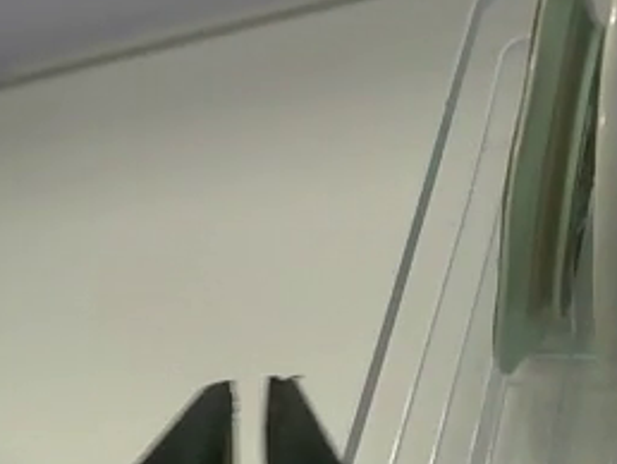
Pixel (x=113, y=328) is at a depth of 66.9 cm.
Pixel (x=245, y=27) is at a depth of 81.9 cm.
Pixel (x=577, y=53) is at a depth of 35.5 cm.
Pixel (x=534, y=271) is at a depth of 37.4 cm.
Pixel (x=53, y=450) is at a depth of 62.8 cm.
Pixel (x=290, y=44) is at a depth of 76.8 cm.
